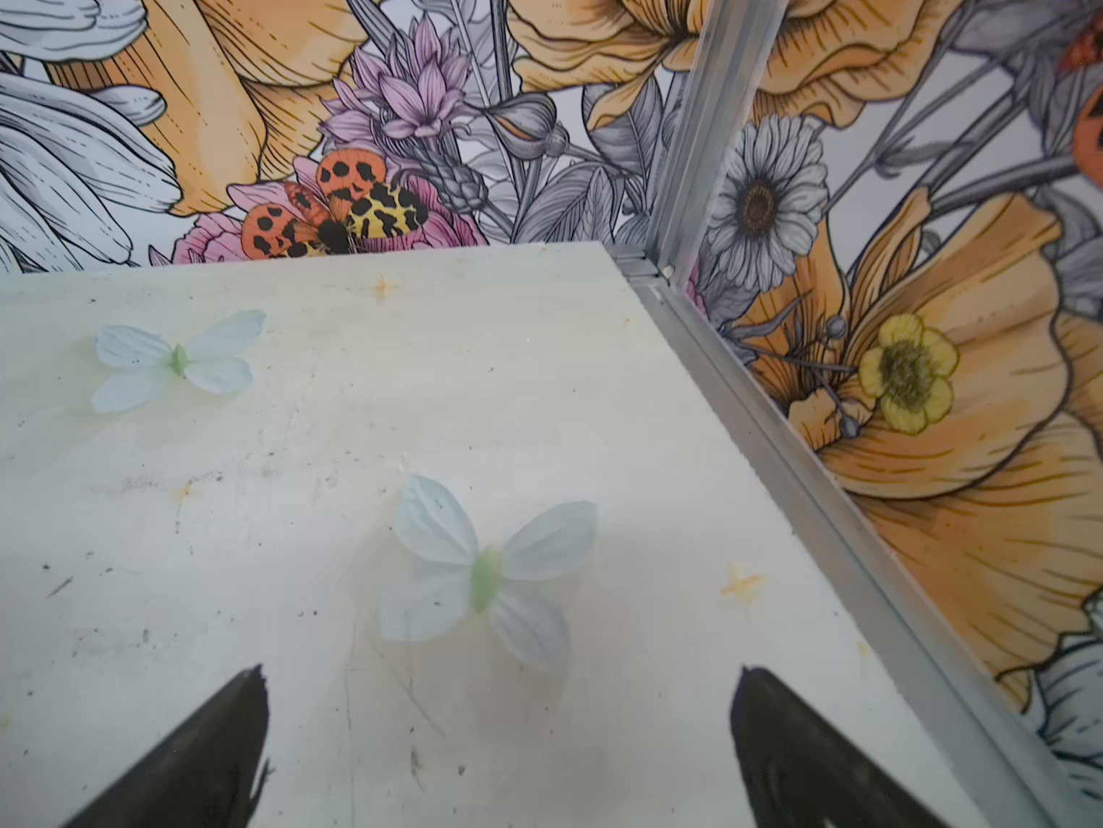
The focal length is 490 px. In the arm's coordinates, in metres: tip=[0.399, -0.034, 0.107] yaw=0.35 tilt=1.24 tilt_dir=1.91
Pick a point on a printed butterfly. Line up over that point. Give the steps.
Printed butterfly: pixel (487, 575)
Where the gripper would land: (482, 801)
Offset right in the image ~ 0.001 m
Offset up in the image ~ 0.081 m
Image right, in the arm's axes = (cos(yaw), sin(yaw)) = (cos(0.35), sin(0.35)) = (0.939, 0.343)
Image up, in the arm's axes = (-sin(yaw), cos(yaw)) = (-0.343, 0.939)
Move = offset right * image right + offset up * image up = 0.001 * (0.939, 0.343) + 0.081 * (-0.343, 0.939) = (-0.027, 0.076) m
Target = tip + move = (0.399, -0.034) + (-0.027, 0.076) = (0.372, 0.042) m
Distance to move = sqrt((-0.027)**2 + 0.076**2) = 0.081 m
Lined up to begin with (within 0.02 m)? 0.081 >= 0.02, so no
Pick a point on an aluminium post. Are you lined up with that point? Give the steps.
Aluminium post: pixel (700, 110)
Where the gripper would land: (482, 801)
Offset right in the image ~ 0.167 m
Offset up in the image ~ 0.414 m
Image right, in the arm's axes = (cos(yaw), sin(yaw)) = (cos(0.35), sin(0.35)) = (0.939, 0.343)
Image up, in the arm's axes = (-sin(yaw), cos(yaw)) = (-0.343, 0.939)
Move = offset right * image right + offset up * image up = 0.167 * (0.939, 0.343) + 0.414 * (-0.343, 0.939) = (0.015, 0.446) m
Target = tip + move = (0.399, -0.034) + (0.015, 0.446) = (0.414, 0.412) m
Distance to move = sqrt(0.015**2 + 0.446**2) = 0.446 m
Lined up (within 0.02 m)? 0.446 >= 0.02, so no
